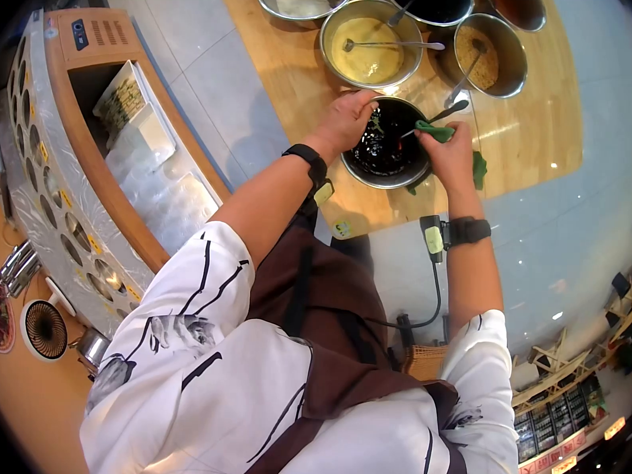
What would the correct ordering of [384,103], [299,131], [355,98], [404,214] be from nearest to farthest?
1. [355,98]
2. [384,103]
3. [299,131]
4. [404,214]

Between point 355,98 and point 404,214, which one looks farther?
point 404,214

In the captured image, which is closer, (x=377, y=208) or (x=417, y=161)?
(x=417, y=161)

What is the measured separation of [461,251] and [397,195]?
0.26 metres

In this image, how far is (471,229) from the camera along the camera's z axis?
0.27 metres

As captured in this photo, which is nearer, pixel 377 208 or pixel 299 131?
pixel 299 131

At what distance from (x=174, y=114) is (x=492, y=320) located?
124.2cm

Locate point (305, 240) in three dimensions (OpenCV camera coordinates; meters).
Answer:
(-0.028, 0.009, 0.638)

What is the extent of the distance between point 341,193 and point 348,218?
68 mm

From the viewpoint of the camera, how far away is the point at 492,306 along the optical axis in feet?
0.82

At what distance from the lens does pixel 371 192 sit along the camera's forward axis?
1.696ft

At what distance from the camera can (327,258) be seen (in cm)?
62.4

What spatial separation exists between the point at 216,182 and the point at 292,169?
2.645 ft

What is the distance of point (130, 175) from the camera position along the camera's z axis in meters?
0.80

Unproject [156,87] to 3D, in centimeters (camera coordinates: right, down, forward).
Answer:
(-73.7, -66.7, 77.9)

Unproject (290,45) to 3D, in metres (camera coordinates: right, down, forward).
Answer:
(-0.053, -0.360, 0.357)

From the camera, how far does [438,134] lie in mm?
314

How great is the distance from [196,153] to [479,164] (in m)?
1.03

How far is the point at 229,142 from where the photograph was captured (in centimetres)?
101.2

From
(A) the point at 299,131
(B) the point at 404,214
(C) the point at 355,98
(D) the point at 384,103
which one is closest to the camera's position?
(C) the point at 355,98

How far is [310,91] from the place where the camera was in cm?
41.0

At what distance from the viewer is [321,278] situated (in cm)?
51.0

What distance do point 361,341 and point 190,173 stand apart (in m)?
0.88
